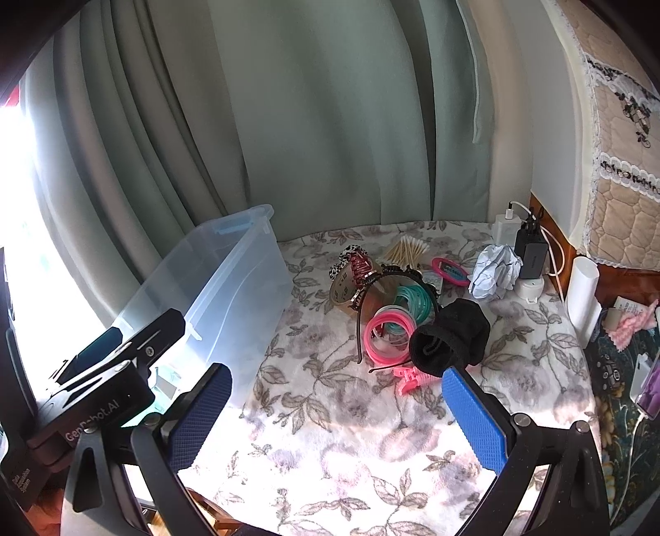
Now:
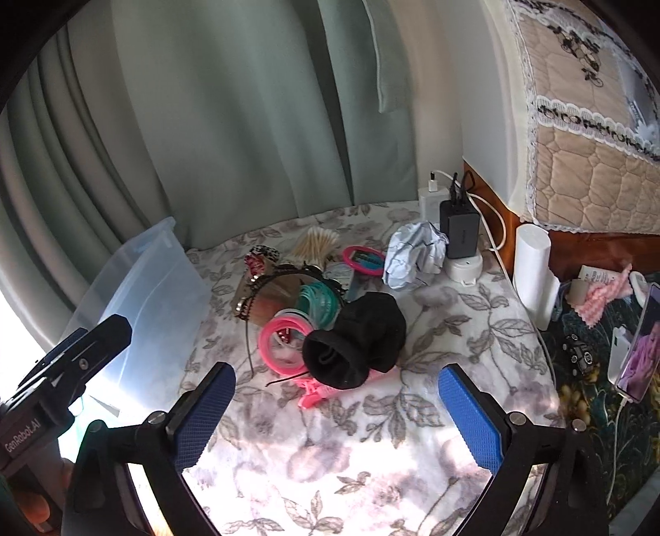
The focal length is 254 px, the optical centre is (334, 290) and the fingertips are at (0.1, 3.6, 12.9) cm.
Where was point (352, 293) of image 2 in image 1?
[441, 298]
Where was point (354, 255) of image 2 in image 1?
[441, 265]
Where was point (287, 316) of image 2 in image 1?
[393, 311]
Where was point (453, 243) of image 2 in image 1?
[525, 265]
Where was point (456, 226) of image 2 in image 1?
[530, 252]
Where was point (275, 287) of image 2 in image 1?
[377, 285]
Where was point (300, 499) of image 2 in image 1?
[390, 478]
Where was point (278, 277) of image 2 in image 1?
[384, 276]
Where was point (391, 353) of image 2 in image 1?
[480, 350]
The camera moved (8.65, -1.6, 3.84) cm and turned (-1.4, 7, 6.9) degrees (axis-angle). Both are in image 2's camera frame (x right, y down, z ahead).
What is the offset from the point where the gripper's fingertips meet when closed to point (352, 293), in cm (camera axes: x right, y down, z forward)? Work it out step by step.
Same point in image 1: (441, 298)
Lens distortion: too large to triangulate
Depth by eye ≈ 31.9 cm
Right of the camera ≈ 2.4 cm
Down from the camera ≈ 0.3 cm
Offset = (right, down, depth) - fingertips = (2.4, 0.3, 31.9) - (0.1, 3.6, 12.9) = (2.3, -3.3, 19.0) cm
Between the fingers? no
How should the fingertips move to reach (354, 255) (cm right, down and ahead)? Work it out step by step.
Same point in image 1: (441, 265)
Lens distortion: too large to triangulate
Depth by eye ≈ 34.7 cm
Right of the camera = (x - centre x) · depth / focal length = (354 - 334) · 34.7 / 254 = 2.7 cm
Down from the camera = (y - centre y) · depth / focal length = (255 - 290) · 34.7 / 254 = -4.8 cm
Offset = (right, down, depth) - fingertips = (2.7, -4.8, 34.7) - (0.1, 3.6, 12.9) = (2.6, -8.4, 21.8) cm
Between the fingers? no
